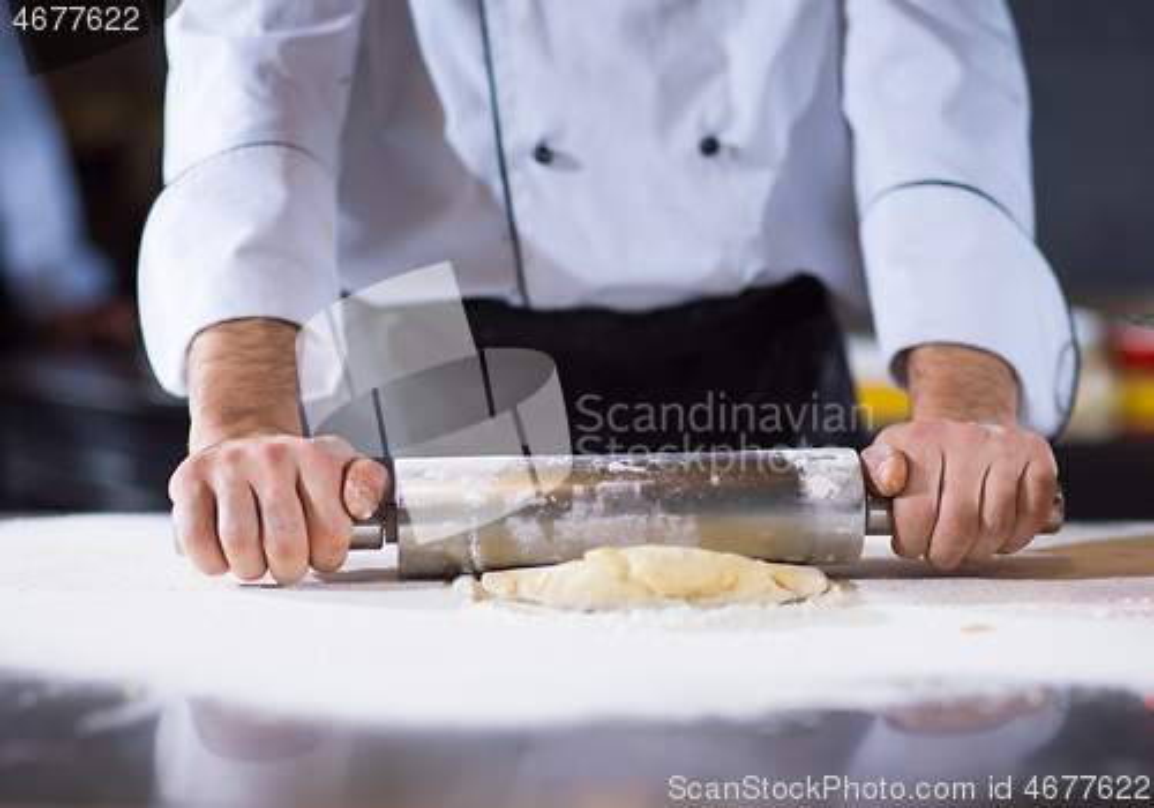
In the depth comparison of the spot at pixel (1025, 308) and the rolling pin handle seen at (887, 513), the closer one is the rolling pin handle seen at (887, 513).
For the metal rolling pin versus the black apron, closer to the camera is the metal rolling pin.
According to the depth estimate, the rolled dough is 57.5 cm from the camera.
